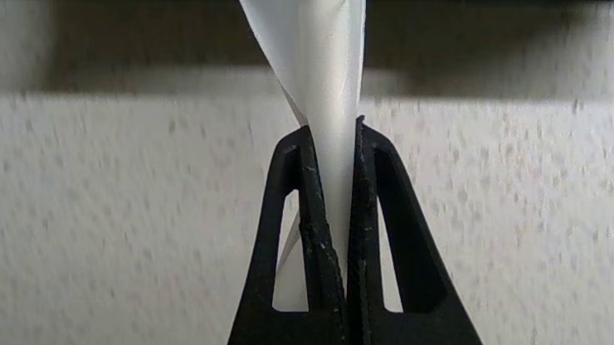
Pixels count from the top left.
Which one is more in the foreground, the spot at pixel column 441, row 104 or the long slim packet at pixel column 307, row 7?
The long slim packet at pixel column 307, row 7.
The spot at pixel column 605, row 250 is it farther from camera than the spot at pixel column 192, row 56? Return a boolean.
True
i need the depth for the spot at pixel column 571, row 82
~8.7 inches.
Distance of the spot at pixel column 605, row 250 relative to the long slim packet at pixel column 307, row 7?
~8.0 inches.
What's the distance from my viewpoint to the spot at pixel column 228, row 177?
~8.8 inches.
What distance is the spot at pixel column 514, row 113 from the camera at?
~8.8 inches.
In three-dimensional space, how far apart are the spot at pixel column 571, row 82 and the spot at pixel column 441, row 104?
~2.1 inches.
